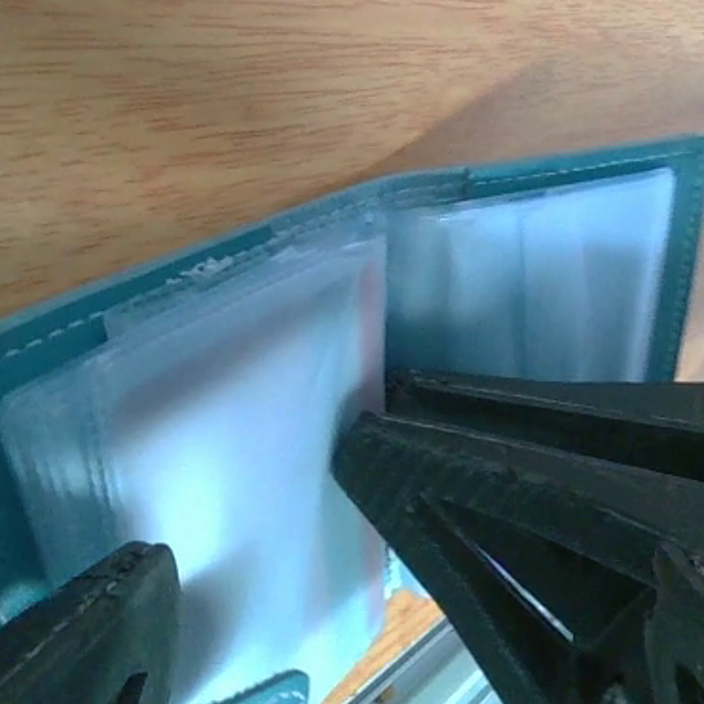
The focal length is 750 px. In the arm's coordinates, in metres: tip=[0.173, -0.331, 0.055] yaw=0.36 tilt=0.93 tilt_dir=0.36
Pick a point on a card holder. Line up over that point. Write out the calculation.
Card holder: pixel (475, 281)
Where the gripper would land: (239, 484)
Gap right in the picture ~ 0.058 m
Gap up in the picture ~ 0.015 m
Picture right, in the arm's axes = (cos(yaw), sin(yaw)) = (cos(0.36), sin(0.36)) = (0.936, 0.352)
Picture up, in the arm's axes = (-sin(yaw), cos(yaw)) = (-0.352, 0.936)
Move = gap right * picture right + gap up * picture up = 0.058 * (0.936, 0.352) + 0.015 * (-0.352, 0.936) = (0.049, 0.034) m
Goal = tip + move = (0.173, -0.331) + (0.049, 0.034) = (0.222, -0.297) m
Length of the move = sqrt(0.049**2 + 0.034**2) = 0.060 m
Lined up before the move (within 0.02 m)? 0.060 >= 0.02, so no
